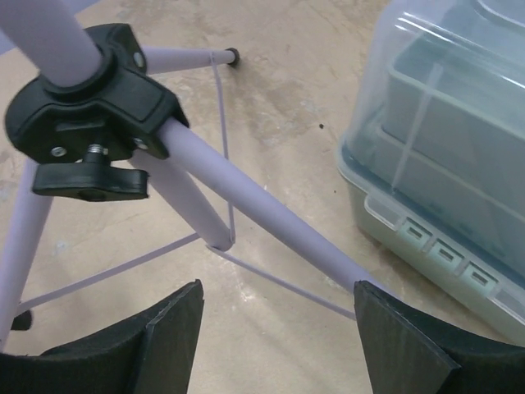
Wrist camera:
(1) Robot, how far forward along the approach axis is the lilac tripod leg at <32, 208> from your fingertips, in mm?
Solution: 29 millimeters.
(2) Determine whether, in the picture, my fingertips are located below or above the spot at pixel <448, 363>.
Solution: Above.
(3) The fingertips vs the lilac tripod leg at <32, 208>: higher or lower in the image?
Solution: Lower.
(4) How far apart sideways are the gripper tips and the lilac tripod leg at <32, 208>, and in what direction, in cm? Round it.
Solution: 11 centimeters left.
